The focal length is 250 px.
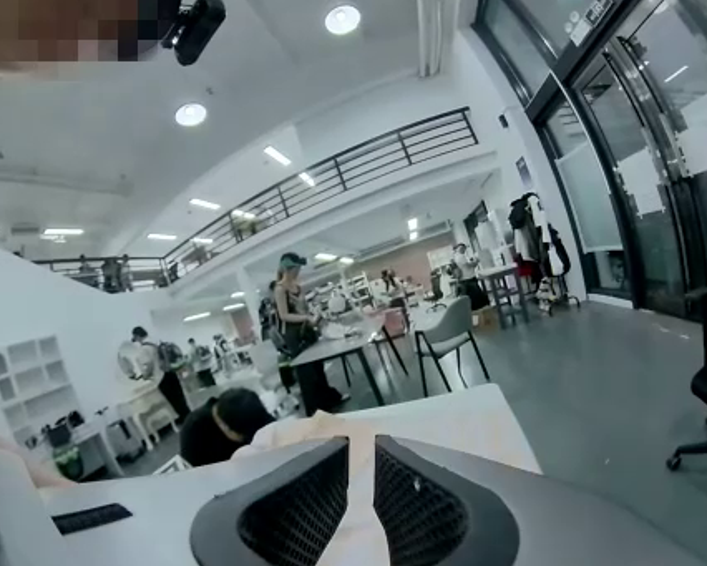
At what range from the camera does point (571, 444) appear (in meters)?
0.949

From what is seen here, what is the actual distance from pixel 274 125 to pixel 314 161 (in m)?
1.332

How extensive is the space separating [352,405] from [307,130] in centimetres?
548.1

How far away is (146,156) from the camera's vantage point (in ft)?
16.200

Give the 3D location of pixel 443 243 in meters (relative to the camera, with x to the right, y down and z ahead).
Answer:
(2.336, -1.067, 6.360)

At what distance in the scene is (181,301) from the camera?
18.343ft

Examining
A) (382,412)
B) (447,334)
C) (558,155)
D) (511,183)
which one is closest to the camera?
(382,412)

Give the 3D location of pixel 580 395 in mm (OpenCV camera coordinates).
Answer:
(1590, 736, 1276)

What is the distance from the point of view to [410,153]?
184.69 inches

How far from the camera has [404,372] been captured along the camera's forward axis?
2807 mm

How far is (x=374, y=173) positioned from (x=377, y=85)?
200.2 centimetres

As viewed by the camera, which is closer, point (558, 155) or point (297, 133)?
point (558, 155)

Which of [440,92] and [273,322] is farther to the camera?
[440,92]

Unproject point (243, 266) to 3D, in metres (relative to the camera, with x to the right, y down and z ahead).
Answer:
(-2.386, -0.396, 5.248)

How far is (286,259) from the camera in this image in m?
2.367

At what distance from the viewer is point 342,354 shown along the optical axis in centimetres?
168.5

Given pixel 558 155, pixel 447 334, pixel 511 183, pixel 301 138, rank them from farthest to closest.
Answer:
pixel 301 138 > pixel 511 183 > pixel 558 155 > pixel 447 334

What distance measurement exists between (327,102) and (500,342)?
5522 mm

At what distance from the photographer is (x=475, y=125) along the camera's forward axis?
14.140ft

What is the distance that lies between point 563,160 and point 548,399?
317.0 cm

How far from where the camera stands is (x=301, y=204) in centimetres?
535.0

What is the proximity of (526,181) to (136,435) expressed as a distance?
678.2 cm
